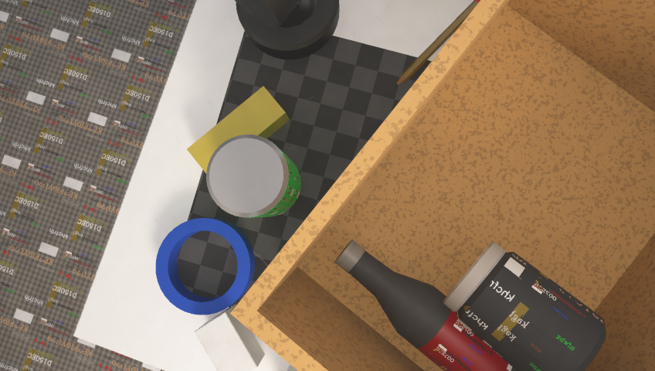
**Next, the distance between the block at (240, 122) and the can at (252, 178).
A) 10.5 cm
B) 18.8 cm**
A)

**What's the distance from my viewpoint to the jar at (525, 314)?
A) 74.2 cm
B) 34.8 cm**
B)

**What's the camera depth reading for the block at (240, 122)?
A) 45.5 cm
B) 25.8 cm**
A)

**Can you measure pixel (357, 314) to the jar at (525, 314)?
A) 17.9 cm
B) 5.6 cm
C) 10.1 cm**
A)

**Is the can at (252, 178) or pixel (138, 288) the nearer one?
A) the can at (252, 178)
B) pixel (138, 288)**
A)

**Do you think pixel (357, 314) or pixel (246, 185) is closer to the camera?
A) pixel (246, 185)
B) pixel (357, 314)**
A)

**Of pixel (347, 263) and pixel (47, 343), which sits deeper in the scene?
A) pixel (47, 343)
B) pixel (347, 263)**
A)

